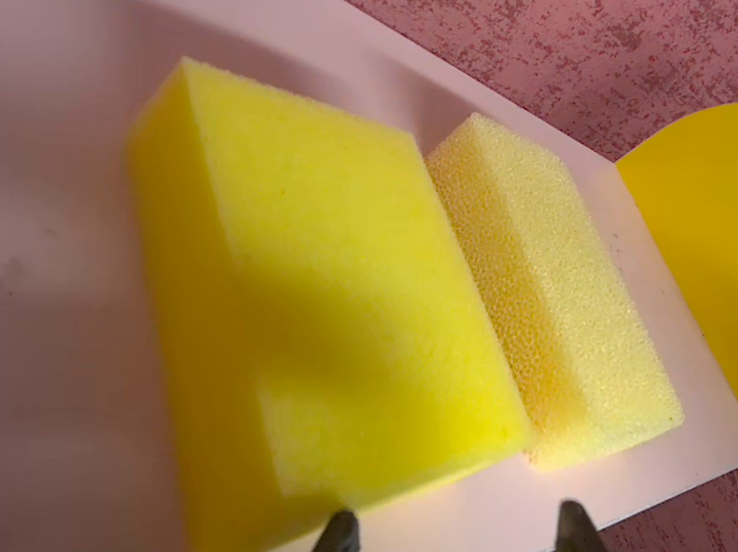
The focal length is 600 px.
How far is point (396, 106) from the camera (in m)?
0.235
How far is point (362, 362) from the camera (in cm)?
11.4
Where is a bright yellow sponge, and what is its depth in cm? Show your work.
Pixel: (332, 293)
Edges: (194, 61), (368, 508)
Size in the image = sqrt((368 - 194)^2 + (508 - 61)^2) = 480 px
Actual size ≈ 8.6 cm
Distance from the camera = focal length * actual size / size in the image = 600 * 8.6 / 480 = 10.8 cm
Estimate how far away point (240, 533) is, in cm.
9.3
